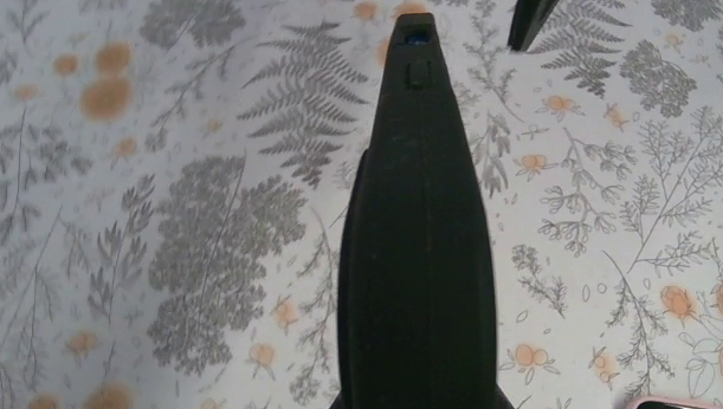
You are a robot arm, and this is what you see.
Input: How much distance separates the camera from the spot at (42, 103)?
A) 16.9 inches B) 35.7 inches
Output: A)
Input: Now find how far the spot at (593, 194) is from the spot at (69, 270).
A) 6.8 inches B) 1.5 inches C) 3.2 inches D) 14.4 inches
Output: D)
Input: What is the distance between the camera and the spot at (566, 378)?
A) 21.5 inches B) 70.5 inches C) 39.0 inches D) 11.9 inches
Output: D)
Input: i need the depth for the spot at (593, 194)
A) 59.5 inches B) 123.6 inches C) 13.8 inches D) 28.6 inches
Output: C)
